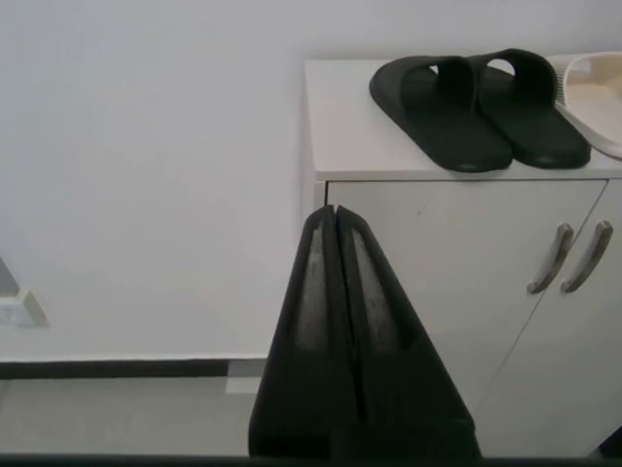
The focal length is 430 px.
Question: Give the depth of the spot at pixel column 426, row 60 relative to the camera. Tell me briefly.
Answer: 0.420 m from the camera.

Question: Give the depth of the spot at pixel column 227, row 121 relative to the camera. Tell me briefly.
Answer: 0.629 m from the camera.

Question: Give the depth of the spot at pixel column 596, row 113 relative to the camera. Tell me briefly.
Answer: 0.423 m from the camera.

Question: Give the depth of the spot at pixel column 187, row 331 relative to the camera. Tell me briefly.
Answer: 0.927 m from the camera.

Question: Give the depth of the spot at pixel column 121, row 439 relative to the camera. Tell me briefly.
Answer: 0.919 m from the camera.

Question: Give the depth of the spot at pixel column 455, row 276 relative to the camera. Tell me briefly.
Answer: 0.447 m from the camera.

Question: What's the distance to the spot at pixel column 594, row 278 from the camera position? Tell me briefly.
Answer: Roughly 0.468 m from the viewpoint.

